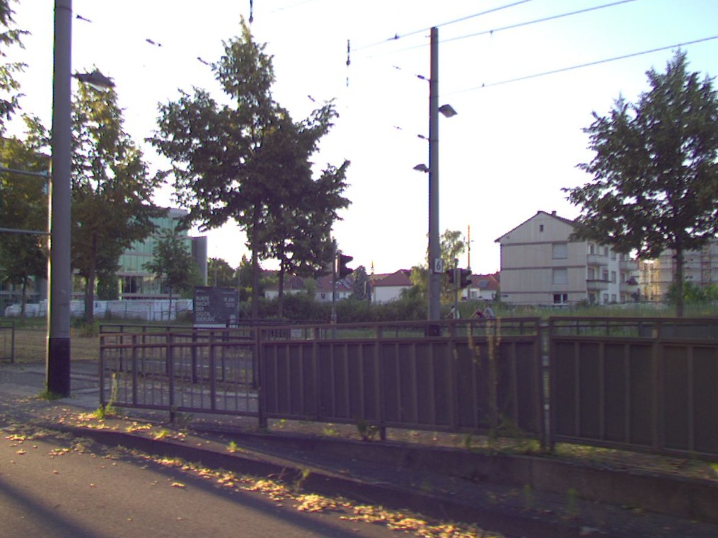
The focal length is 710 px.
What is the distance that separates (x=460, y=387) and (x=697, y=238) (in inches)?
941

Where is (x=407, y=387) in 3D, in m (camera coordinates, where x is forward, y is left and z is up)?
(5.77, -0.38, -0.93)

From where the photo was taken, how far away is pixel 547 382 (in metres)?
5.15

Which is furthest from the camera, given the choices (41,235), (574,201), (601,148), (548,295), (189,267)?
(548,295)

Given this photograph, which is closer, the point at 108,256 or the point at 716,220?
the point at 716,220

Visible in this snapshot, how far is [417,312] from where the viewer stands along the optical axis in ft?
151

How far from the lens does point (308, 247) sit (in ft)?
118

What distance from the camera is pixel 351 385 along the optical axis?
6152 millimetres

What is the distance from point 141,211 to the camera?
30.3m

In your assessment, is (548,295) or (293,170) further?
(548,295)

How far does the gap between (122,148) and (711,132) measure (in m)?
21.8

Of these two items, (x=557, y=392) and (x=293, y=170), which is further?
(x=293, y=170)

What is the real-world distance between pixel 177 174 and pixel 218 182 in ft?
12.0

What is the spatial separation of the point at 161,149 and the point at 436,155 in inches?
364

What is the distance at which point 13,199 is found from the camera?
35.0m

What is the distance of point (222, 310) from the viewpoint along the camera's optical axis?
42.0 m

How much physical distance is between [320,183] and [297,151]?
3157 mm

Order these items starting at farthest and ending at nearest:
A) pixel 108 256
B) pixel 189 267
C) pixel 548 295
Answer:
pixel 548 295
pixel 108 256
pixel 189 267

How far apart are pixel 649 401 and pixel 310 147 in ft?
60.2

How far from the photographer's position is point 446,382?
5591 millimetres

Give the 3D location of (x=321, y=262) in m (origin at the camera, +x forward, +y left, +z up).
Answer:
(37.32, 2.05, 0.34)

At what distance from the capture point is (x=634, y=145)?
26.7m

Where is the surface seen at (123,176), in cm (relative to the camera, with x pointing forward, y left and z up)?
(2912, 998, 382)
